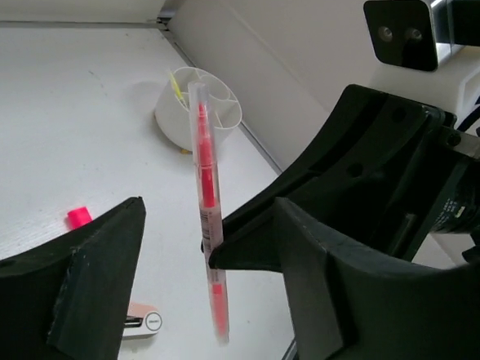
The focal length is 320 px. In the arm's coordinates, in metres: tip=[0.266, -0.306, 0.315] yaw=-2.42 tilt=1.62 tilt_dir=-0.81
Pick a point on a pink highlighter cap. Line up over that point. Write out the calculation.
Pink highlighter cap: at (80, 216)
Where the gripper would land: (208, 203)
Error right in the picture ≈ -0.034 m
Error up in the picture ≈ 0.142 m, ignoring height (the point only appears below the landing spot because of the viewpoint)
Picture right, in the arm's axes = (cos(yaw), sin(yaw)) = (cos(-2.42), sin(-2.42)) = (-0.751, -0.661)
Picture up, in the arm's axes = (-sin(yaw), cos(yaw)) = (0.661, -0.751)
Move = error right × picture right + error up × picture up = -0.034 × (-0.751, -0.661) + 0.142 × (0.661, -0.751) = (0.119, -0.084) m
Target = tip + move = (0.266, -0.306) + (0.119, -0.084) = (0.385, -0.390) m
Distance to move = √(0.119² + (-0.084)²) = 0.146 m
Lined up before the move (within 0.02 m)? 0.146 ≥ 0.02, so no
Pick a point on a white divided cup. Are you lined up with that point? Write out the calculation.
White divided cup: at (172, 113)
Where the gripper would land: (208, 203)
Error right in the picture ≈ 0.047 m, ignoring height (the point only appears left of the landing spot because of the viewpoint)
Error up in the picture ≈ 0.347 m
Picture right, in the arm's axes = (cos(yaw), sin(yaw)) = (cos(-2.42), sin(-2.42)) = (-0.751, -0.661)
Picture up, in the arm's axes = (-sin(yaw), cos(yaw)) = (0.661, -0.751)
Move = error right × picture right + error up × picture up = 0.047 × (-0.751, -0.661) + 0.347 × (0.661, -0.751) = (0.194, -0.292) m
Target = tip + move = (0.266, -0.306) + (0.194, -0.292) = (0.460, -0.598) m
Distance to move = √(0.194² + (-0.292)²) = 0.351 m
Lined up (within 0.02 m)? 0.351 ≥ 0.02, so no
